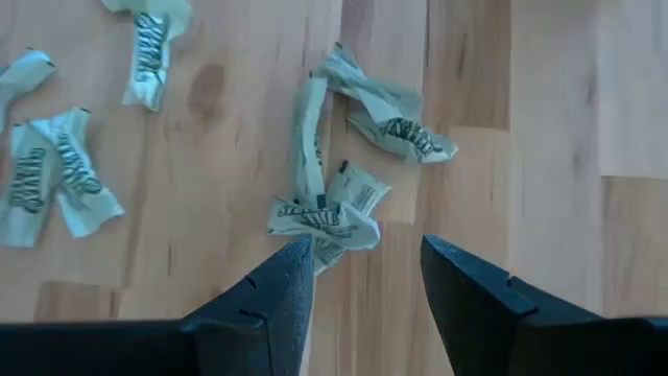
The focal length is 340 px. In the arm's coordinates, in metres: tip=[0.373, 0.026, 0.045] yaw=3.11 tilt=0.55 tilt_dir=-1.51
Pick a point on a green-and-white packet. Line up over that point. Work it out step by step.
Green-and-white packet: pixel (89, 204)
Spot straight below the gripper: (367, 248)
Offset right in the picture ≈ -0.133 m
Offset up in the picture ≈ 0.020 m
Picture right, in the arm's axes = (cos(yaw), sin(yaw)) = (cos(3.11), sin(3.11)) = (-1.000, 0.032)
Picture up, in the arm's axes = (-sin(yaw), cos(yaw)) = (-0.032, -1.000)
Move = offset right × picture right + offset up × picture up = -0.133 × (-1.000, 0.032) + 0.020 × (-0.032, -1.000) = (0.132, -0.024) m
Target = tip + move = (0.373, 0.026) + (0.132, -0.024) = (0.505, 0.002) m
Length of the move = √(0.132² + (-0.024)²) = 0.134 m
Lined up already (within 0.02 m)? 0.134 ≥ 0.02, so no
